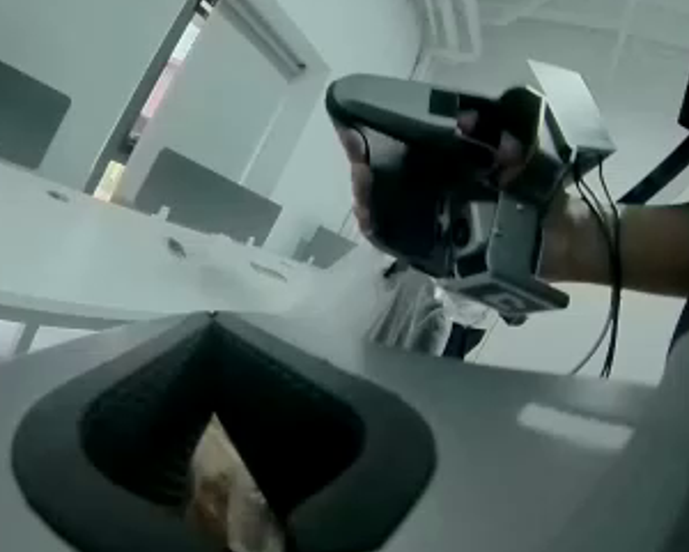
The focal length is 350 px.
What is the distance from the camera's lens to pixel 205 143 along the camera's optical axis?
1379 millimetres

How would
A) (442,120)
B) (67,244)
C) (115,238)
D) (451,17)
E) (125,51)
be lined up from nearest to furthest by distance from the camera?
(442,120)
(67,244)
(115,238)
(125,51)
(451,17)

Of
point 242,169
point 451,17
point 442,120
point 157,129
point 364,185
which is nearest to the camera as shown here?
point 442,120

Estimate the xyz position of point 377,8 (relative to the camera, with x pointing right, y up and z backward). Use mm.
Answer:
(322, 1598, -1788)

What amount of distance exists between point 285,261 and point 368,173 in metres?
1.546

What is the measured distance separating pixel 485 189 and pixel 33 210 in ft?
2.568

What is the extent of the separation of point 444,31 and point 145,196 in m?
2.729

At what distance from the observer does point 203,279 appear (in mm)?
860

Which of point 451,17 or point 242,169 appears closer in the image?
point 242,169

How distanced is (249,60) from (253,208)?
0.708 metres

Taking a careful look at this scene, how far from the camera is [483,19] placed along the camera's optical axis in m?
2.553

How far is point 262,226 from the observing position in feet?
5.275

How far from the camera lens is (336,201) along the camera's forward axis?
2.241 meters

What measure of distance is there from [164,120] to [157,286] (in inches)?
34.13

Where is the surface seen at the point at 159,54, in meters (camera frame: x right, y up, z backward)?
(-0.651, 0.795, -0.959)

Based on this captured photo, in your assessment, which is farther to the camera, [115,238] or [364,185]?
[115,238]

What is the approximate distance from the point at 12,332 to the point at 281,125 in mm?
1593

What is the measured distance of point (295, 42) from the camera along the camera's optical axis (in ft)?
4.731

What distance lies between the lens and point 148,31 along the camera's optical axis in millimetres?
842

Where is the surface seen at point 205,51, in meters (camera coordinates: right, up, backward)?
(-0.535, 0.908, -1.136)

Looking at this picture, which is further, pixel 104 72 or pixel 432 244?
pixel 104 72

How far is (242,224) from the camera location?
1.474 meters

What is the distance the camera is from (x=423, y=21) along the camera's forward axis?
2.426 m
